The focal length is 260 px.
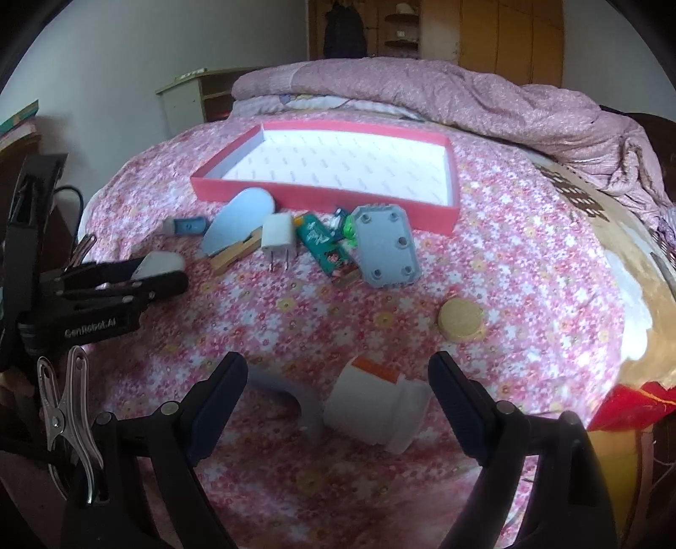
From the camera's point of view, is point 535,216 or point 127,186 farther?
point 127,186

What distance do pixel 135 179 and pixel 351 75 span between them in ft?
2.33

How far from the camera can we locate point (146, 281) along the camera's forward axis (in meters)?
0.14

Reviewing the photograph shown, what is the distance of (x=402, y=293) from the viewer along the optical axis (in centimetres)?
18.2

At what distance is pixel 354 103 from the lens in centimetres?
69.9

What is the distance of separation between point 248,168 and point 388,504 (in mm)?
361

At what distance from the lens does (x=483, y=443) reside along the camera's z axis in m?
0.06

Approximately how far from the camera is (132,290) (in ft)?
0.42

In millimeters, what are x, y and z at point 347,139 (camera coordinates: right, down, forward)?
(14, -204, 327)

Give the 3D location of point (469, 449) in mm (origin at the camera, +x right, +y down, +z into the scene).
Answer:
(42, 53, 64)

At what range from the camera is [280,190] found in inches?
8.65

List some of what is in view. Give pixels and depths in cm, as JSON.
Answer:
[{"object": "white jar", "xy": [374, 407], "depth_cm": 10.7}]

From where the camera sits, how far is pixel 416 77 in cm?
61.2

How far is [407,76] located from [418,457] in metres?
0.93

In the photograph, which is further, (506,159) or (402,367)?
(506,159)

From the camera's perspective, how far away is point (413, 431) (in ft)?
0.33

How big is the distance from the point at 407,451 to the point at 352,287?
11.6 centimetres

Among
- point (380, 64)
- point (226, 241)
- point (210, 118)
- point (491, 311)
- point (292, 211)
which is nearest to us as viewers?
point (491, 311)
